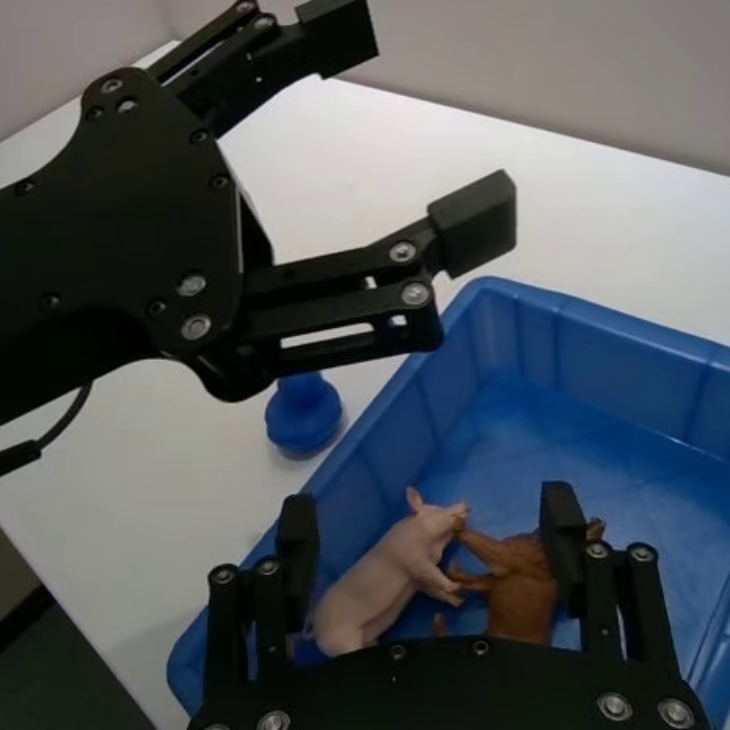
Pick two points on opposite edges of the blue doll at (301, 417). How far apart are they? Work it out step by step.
Actual size ≈ 4.5 cm
Edge pixels: (266, 422), (342, 412)
Size in the image = √((342 - 266)² + (422 - 412)²) = 77 px
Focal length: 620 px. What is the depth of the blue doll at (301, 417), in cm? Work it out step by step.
Depth = focal length × actual size / size in the image = 620 × 4.5 / 77 = 36.2 cm
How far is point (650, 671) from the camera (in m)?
0.105
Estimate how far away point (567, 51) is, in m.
0.490
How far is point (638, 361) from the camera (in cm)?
30.3
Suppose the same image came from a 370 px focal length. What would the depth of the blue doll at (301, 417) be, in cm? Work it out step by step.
Depth = focal length × actual size / size in the image = 370 × 4.5 / 77 = 21.6 cm
